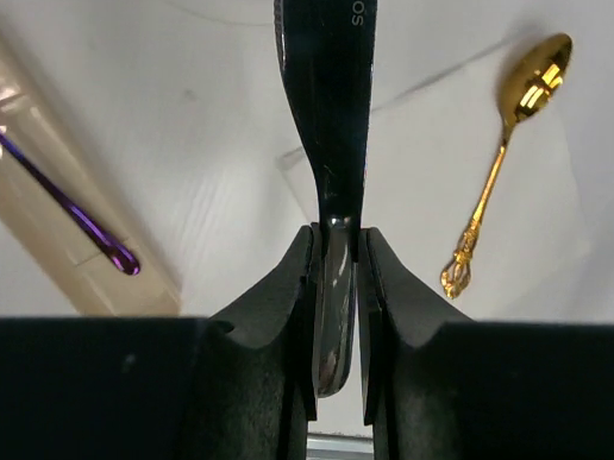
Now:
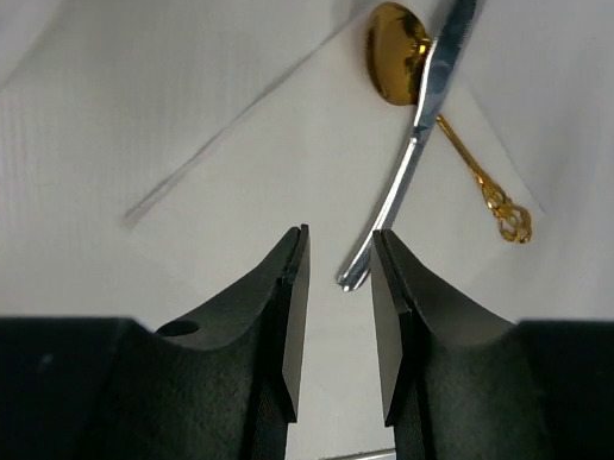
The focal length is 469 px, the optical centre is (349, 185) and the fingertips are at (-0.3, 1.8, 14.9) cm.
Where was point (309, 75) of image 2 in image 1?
[457, 80]
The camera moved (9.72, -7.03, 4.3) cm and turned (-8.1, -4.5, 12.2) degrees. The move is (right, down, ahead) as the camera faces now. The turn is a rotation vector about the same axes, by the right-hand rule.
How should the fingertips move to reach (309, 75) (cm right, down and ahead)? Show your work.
Same point in image 1: (457, 80)
Lens distortion: small
With the camera's turn undone = (457, 80) rotated by (8.1, 4.5, -12.2) degrees = (469, -21)
Disparity in x = 469 - 309 = 160 px
Pixels from centre = 469 - 349 = 120 px
Depth = (focal length × move right - pixels from centre × move ahead) / disparity = (469 × 9.72 - 120 × 4.3) / 160 = (4558.68 - 516) / 160 = 4042.68 / 160 = 25.3 cm
Right of the camera = (x - centre x) × depth / focal length = (309 - 349) × 25.3 / 469 = -2.2 cm
Down from the camera = (y - centre y) × depth / focal length = (75 - 185) × 25.3 / 469 = -5.9 cm
Offset = (right, down, depth) - fingertips = (-2.2, -5.9, 25.3) - (-0.3, 1.8, 14.9) = (-1.9, -7.7, 10.4) cm
Between the fingers? no
